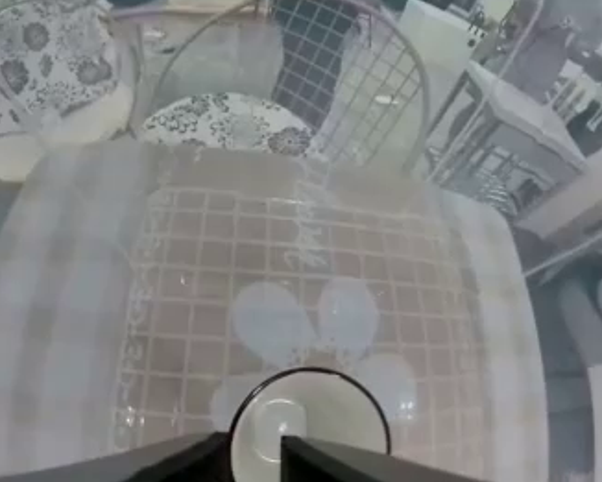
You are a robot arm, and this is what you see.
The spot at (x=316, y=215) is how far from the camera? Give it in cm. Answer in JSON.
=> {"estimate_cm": 29.4}
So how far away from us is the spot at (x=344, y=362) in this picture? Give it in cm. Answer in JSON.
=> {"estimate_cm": 22.1}
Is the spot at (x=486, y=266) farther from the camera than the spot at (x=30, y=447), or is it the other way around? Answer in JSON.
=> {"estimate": "spot at (x=486, y=266)"}
